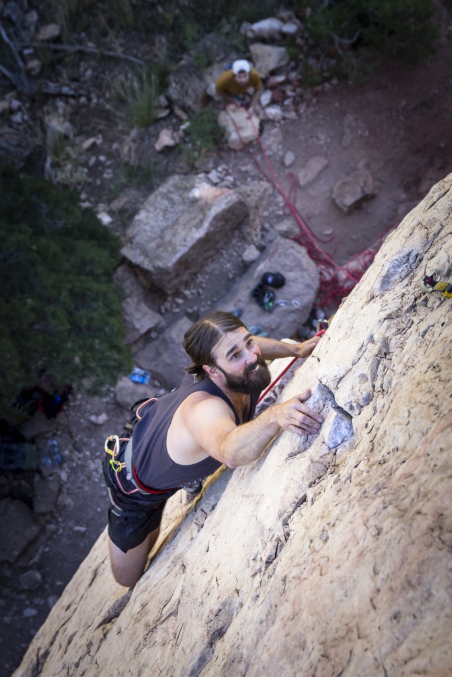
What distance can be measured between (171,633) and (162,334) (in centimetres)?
399

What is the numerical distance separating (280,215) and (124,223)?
1897 mm

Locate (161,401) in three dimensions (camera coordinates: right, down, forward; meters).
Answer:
(-0.31, 0.31, 2.50)

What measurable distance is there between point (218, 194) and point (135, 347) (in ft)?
6.59

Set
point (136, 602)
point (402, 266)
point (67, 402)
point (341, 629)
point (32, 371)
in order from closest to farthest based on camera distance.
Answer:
point (341, 629)
point (402, 266)
point (136, 602)
point (32, 371)
point (67, 402)

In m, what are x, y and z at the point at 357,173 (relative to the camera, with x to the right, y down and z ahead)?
(1.56, -1.96, 6.14)

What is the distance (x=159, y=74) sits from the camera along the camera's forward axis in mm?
6898

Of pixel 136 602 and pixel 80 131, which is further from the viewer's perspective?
pixel 80 131

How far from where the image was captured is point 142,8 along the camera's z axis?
7.50m

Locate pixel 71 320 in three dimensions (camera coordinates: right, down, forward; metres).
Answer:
(-1.30, -0.15, 4.33)

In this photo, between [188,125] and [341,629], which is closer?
[341,629]

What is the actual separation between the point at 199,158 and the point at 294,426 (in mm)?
5256

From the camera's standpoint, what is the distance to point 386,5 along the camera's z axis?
5742 mm

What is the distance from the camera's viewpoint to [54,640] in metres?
3.07

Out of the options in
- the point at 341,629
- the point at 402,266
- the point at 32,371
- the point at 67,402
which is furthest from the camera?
the point at 67,402

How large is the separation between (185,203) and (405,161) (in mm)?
2697

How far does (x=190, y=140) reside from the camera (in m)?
6.59

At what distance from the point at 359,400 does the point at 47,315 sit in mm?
3031

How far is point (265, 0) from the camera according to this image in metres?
6.92

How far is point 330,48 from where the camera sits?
21.1ft

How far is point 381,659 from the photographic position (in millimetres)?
1118

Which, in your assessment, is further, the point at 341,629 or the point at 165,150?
the point at 165,150

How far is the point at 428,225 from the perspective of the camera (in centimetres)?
201
